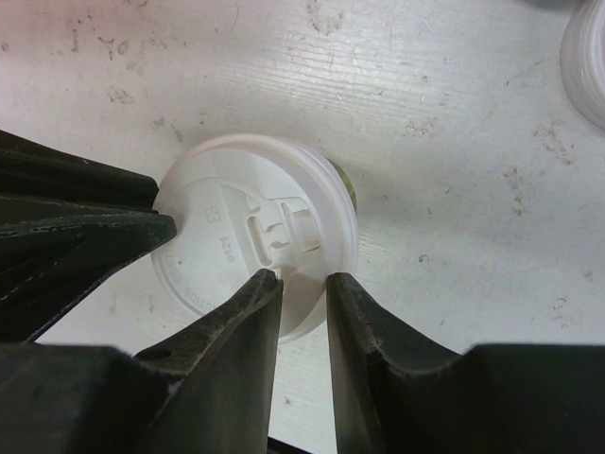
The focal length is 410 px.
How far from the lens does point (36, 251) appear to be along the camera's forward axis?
0.406 feet

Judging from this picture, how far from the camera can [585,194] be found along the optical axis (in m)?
0.23

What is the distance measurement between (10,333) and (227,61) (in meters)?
0.20

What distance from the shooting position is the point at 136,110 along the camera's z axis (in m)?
0.29

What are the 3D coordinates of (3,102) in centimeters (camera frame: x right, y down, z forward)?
(-23.0, -9.6, 31.7)

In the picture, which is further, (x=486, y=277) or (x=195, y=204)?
(x=486, y=277)

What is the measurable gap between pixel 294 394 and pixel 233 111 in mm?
210

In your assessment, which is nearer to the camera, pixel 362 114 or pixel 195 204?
pixel 195 204

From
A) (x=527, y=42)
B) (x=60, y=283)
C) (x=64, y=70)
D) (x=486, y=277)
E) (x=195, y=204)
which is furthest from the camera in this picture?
(x=64, y=70)

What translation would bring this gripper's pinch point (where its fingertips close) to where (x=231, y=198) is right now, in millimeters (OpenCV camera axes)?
(-26, -29, 2)

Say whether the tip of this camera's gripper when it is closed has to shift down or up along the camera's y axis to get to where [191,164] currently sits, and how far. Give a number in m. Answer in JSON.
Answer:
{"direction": "up", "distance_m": 0.042}

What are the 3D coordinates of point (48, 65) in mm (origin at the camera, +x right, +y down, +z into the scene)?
(-185, -118, 300)

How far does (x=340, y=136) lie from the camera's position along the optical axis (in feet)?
0.85

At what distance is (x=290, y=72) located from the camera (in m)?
0.26

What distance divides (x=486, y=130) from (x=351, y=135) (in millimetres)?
80

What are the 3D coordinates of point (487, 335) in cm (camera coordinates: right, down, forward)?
(12.0, 7.0, 26.3)

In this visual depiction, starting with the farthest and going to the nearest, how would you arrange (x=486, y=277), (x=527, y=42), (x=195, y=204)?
1. (x=486, y=277)
2. (x=527, y=42)
3. (x=195, y=204)

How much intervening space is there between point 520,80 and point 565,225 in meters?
0.09

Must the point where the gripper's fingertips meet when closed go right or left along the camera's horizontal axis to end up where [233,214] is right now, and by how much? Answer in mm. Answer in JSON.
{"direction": "left", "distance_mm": 25}

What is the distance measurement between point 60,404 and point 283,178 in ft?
0.38

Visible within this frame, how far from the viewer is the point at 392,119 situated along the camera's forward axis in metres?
0.25

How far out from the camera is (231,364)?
7.0cm

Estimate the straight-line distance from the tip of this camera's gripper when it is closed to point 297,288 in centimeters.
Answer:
0.5

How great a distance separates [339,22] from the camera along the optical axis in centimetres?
24.4

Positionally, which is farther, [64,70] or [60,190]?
[64,70]

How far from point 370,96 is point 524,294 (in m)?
0.16

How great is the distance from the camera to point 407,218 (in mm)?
259
